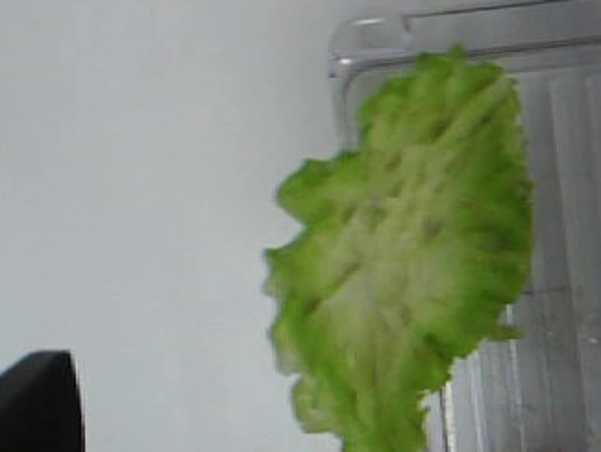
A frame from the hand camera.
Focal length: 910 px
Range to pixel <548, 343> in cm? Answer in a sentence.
It's about 27.7 cm away.
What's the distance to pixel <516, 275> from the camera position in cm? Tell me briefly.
27.1 cm from the camera.
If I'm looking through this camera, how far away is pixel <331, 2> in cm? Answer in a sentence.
It's roughly 27.0 cm from the lens.
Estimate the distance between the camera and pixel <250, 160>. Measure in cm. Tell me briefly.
Roughly 28.1 cm from the viewpoint.
